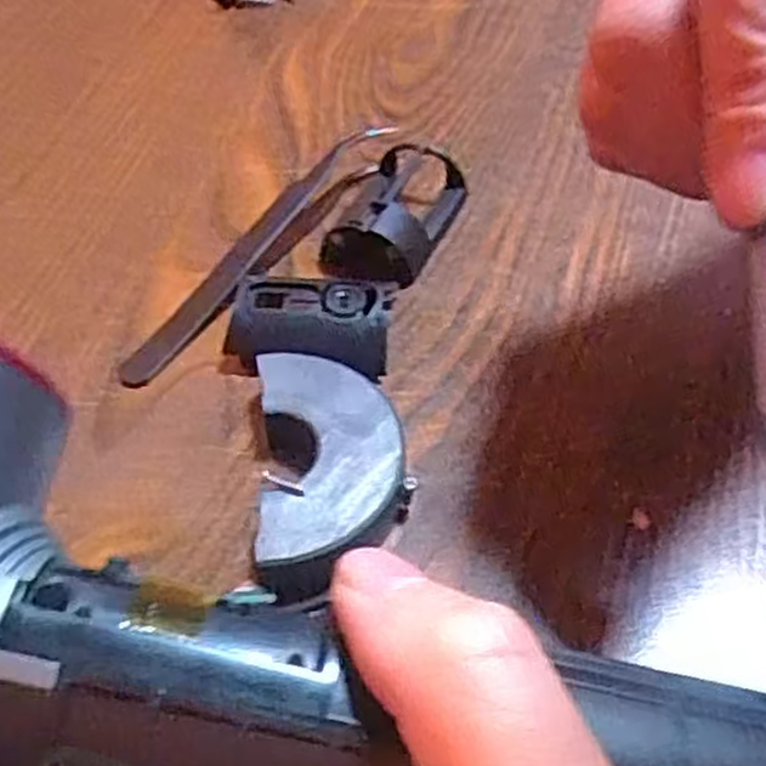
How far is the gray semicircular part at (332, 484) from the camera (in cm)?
21.7
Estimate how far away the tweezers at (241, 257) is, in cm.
27.0
